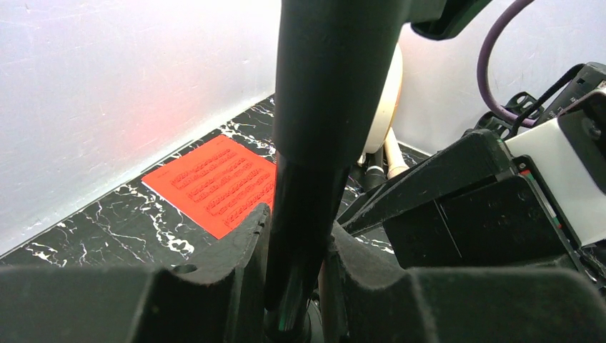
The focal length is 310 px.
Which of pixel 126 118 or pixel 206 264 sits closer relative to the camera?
pixel 206 264

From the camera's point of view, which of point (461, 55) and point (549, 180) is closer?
point (549, 180)

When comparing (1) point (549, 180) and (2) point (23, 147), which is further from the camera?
(2) point (23, 147)

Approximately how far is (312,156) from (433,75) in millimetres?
732

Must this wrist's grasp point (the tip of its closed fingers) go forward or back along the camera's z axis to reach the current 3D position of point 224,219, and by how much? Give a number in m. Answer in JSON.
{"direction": "forward", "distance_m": 0.386}

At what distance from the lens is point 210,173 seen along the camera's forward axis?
2.023ft

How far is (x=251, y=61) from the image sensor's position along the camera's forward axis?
0.782 meters

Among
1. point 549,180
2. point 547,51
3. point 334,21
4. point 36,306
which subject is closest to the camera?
point 36,306

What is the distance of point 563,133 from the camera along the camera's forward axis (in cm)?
14.6

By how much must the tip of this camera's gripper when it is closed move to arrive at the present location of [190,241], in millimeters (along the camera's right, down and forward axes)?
(-169, 89, 345)

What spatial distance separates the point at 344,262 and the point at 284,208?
0.026 meters

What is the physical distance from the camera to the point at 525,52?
0.600 meters

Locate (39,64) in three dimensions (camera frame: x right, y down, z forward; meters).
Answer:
(-0.341, -0.145, 0.403)

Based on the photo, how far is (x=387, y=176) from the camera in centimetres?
66.2

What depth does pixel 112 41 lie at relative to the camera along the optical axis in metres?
0.471

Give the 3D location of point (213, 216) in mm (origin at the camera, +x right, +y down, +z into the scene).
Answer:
(-146, 74, 537)

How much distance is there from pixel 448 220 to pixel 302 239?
0.100 meters

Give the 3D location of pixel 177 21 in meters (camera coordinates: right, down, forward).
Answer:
(-0.216, -0.277, 0.552)

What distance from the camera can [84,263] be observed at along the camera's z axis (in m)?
0.442

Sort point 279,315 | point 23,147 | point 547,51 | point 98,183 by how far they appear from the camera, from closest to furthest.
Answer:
point 279,315 → point 23,147 → point 98,183 → point 547,51

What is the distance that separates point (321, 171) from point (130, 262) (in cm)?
46.8

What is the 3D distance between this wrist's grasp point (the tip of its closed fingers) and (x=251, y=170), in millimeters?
498

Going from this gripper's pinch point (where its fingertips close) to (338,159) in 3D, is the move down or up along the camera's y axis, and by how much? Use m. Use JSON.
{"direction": "up", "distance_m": 0.022}

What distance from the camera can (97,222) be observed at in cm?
49.6

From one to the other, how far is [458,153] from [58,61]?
511mm

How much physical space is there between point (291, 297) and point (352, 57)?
0.292 feet

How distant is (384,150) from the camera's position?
28.38 inches
